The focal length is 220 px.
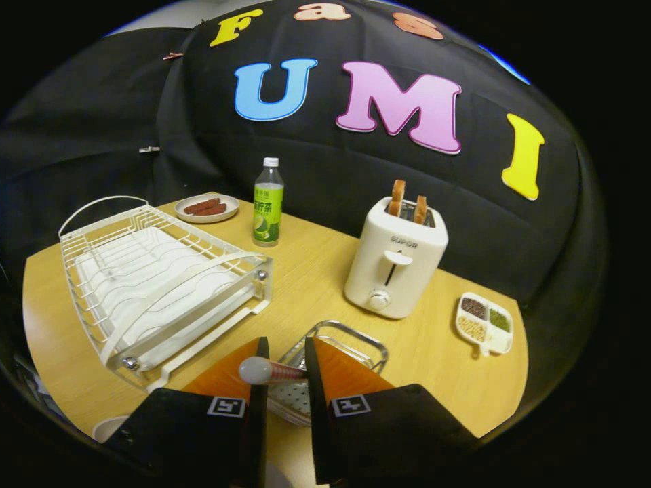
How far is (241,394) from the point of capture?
6.8cm

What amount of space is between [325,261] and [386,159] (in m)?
0.357

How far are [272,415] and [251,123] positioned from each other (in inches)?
31.97

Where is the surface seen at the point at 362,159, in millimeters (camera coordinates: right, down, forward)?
(108, -262, 562)

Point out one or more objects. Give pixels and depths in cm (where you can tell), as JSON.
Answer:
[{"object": "white plate", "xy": [110, 427]}, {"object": "white-ended spoon", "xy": [260, 369], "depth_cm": 7.4}, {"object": "wooden desk", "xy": [317, 272], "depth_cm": 41.0}, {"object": "wire basket", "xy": [346, 341]}]

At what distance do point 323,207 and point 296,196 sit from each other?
0.312 ft

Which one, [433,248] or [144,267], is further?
[144,267]

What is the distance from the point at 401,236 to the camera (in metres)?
0.267

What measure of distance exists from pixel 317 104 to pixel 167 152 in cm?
70.0

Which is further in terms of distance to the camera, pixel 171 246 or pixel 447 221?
pixel 447 221

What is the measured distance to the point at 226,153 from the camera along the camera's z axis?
679 millimetres

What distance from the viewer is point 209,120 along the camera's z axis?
2.079 feet

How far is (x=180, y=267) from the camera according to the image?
325 millimetres

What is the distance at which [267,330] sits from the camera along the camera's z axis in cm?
26.0

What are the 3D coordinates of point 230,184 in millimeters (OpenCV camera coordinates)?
(-339, -258, 732)

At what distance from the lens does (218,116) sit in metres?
0.618

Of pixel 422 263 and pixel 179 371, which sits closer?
pixel 179 371

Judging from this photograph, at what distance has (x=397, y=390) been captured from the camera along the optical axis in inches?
2.70
